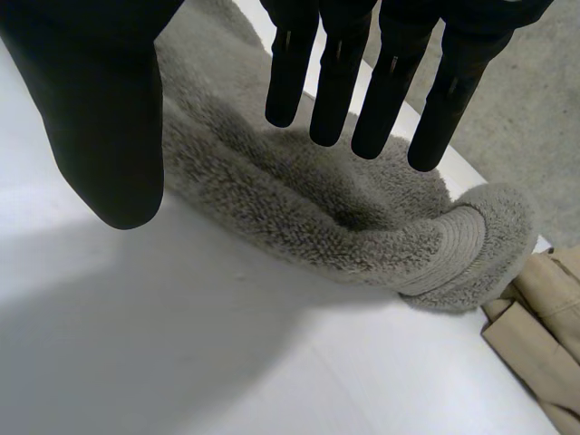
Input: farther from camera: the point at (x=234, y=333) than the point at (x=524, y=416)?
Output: No
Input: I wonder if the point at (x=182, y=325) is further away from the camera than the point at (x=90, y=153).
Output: Yes
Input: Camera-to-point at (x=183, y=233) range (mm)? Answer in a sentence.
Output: The estimated depth of the point at (x=183, y=233) from the camera is 145 millimeters.
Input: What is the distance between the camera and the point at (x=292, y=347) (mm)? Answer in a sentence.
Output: Looking through the camera, the point at (x=292, y=347) is about 142 millimeters away.
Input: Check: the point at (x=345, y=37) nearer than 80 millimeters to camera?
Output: No
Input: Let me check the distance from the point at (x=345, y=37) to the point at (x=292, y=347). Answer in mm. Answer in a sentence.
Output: The real-world distance between the point at (x=345, y=37) and the point at (x=292, y=347) is approximately 120 millimeters.
